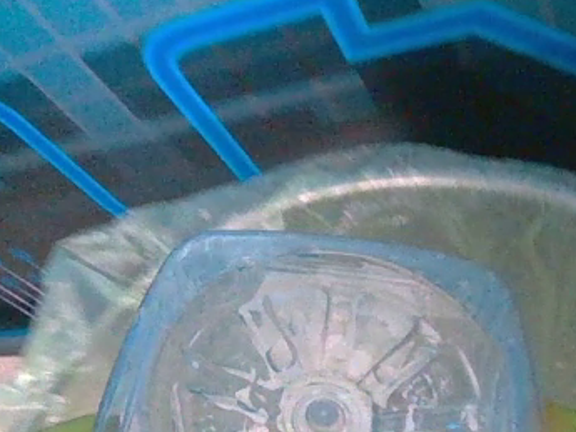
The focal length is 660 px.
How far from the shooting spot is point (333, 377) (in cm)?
10.5

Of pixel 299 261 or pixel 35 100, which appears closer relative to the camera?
pixel 299 261

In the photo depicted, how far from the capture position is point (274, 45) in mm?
312

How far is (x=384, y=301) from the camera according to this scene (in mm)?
112

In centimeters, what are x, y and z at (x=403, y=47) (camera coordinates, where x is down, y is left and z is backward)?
(-7.8, -5.4, -30.1)

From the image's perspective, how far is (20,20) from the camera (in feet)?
1.066

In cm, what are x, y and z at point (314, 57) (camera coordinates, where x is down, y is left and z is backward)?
(-7.7, -1.3, -31.5)

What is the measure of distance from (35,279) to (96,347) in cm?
39.3

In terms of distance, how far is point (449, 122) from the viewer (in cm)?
33.9

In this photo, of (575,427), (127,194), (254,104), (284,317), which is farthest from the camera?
(127,194)

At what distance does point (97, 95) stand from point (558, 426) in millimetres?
328

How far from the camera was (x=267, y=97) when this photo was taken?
0.344 meters

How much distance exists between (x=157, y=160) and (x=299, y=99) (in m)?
0.113

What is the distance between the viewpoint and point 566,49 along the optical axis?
287 millimetres

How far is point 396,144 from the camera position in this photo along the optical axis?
360mm

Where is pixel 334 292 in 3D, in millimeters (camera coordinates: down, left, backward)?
(13, -8, -112)

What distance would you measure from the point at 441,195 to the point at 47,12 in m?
0.218

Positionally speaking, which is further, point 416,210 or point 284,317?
point 416,210

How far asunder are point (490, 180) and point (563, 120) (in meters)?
0.152

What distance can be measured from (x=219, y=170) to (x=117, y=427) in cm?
32.0

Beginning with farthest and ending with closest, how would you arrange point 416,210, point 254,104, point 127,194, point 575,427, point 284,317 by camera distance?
point 127,194 → point 254,104 → point 416,210 → point 284,317 → point 575,427

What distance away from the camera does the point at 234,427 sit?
0.330 ft
